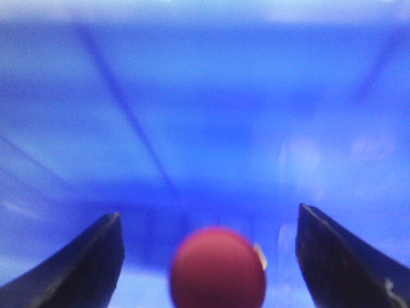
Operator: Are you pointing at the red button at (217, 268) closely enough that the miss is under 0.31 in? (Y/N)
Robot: N
